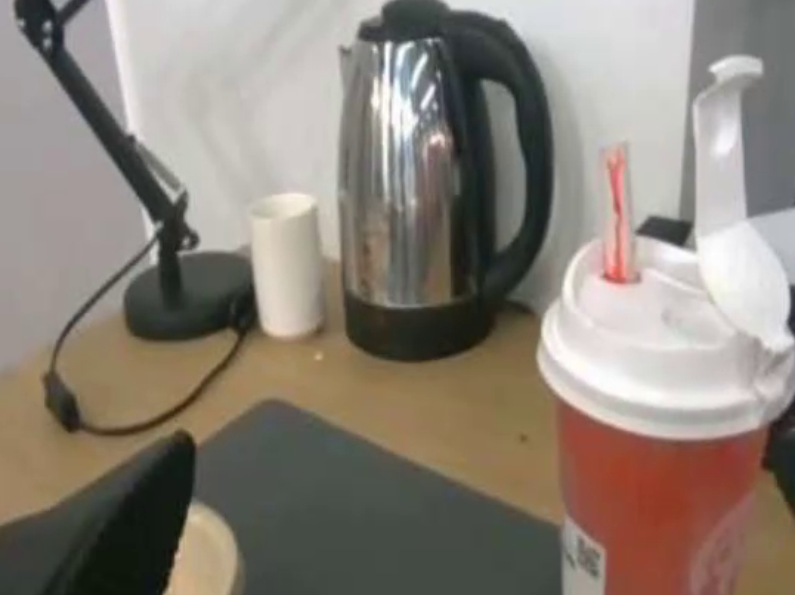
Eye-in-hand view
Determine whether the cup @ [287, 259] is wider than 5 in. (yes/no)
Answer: No.
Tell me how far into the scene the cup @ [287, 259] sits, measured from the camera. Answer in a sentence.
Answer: In camera coordinates, the cup @ [287, 259] has a depth of 68.1 cm.
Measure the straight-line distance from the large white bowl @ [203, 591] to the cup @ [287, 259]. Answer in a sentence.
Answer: Taking depth into account, the large white bowl @ [203, 591] and the cup @ [287, 259] are 35.4 cm apart.
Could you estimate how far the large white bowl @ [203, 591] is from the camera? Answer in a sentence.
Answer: The distance from the camera to the large white bowl @ [203, 591] is 36.9 cm.
